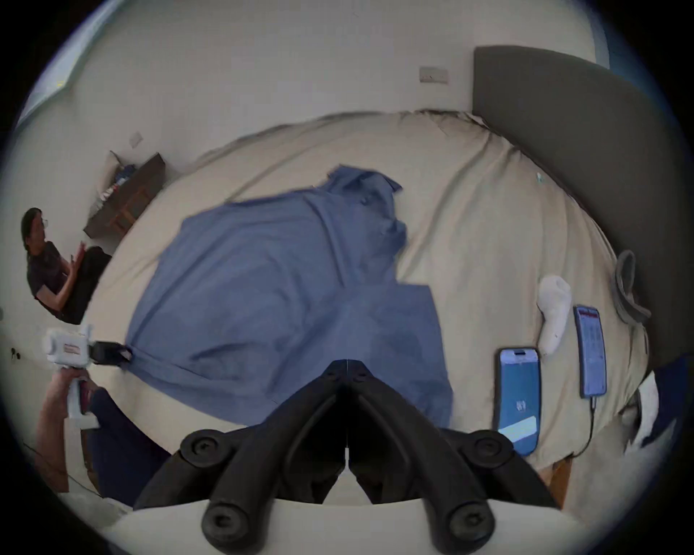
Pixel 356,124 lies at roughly 32 inches from the camera.
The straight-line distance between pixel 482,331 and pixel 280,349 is 11 inches.
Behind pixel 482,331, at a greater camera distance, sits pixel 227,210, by 10 inches.
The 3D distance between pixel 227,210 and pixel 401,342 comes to 21 inches.
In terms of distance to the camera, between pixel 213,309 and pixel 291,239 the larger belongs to pixel 291,239.
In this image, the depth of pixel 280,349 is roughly 10 inches.
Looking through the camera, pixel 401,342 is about 10 inches away.
